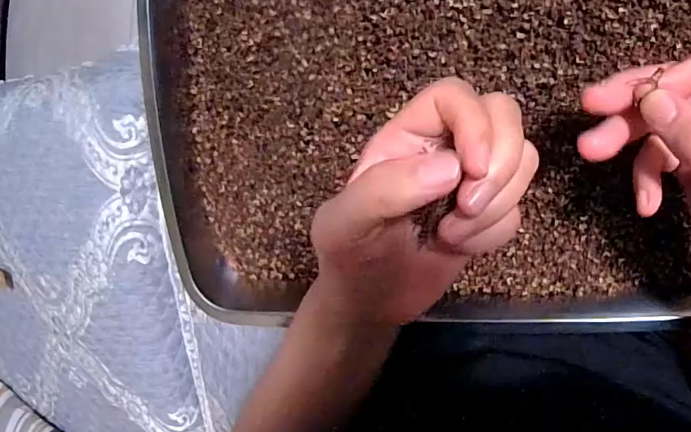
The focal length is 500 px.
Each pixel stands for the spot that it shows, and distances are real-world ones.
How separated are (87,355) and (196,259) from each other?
0.330m

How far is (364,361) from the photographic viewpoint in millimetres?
284

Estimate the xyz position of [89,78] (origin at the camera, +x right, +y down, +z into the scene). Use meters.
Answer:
(-0.315, -0.153, 0.524)

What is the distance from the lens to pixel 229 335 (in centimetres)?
55.2

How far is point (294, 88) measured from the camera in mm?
323

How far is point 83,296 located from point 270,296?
0.305m

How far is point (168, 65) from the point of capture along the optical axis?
0.372m

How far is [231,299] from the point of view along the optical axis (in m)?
0.403

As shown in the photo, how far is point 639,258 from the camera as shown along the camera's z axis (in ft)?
1.016

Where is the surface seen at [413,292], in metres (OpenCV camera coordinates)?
(0.035, 0.040, 0.259)

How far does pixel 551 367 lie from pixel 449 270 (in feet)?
0.360

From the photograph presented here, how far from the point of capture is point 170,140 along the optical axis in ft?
1.290

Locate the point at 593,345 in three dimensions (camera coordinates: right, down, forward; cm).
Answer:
(16.5, 9.0, 30.3)

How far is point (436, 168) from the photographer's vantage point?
191 millimetres

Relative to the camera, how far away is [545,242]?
1.059ft

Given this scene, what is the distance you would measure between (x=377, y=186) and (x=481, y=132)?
4.6cm
